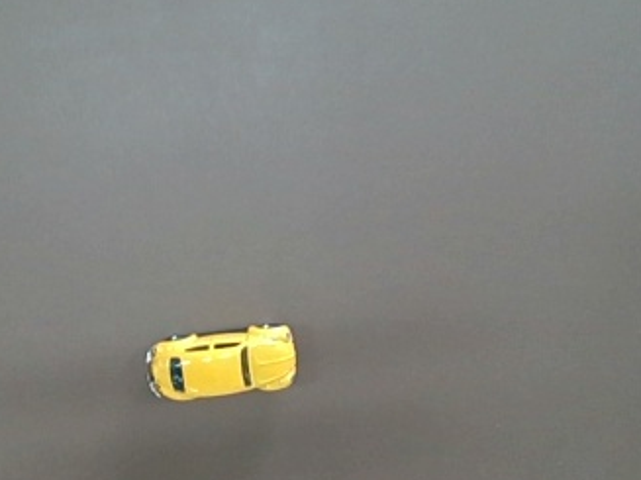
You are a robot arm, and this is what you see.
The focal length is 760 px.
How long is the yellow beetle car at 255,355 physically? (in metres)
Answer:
around 0.109 m
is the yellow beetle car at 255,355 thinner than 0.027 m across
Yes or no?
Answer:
no
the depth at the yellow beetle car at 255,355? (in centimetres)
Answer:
around 54.9 cm
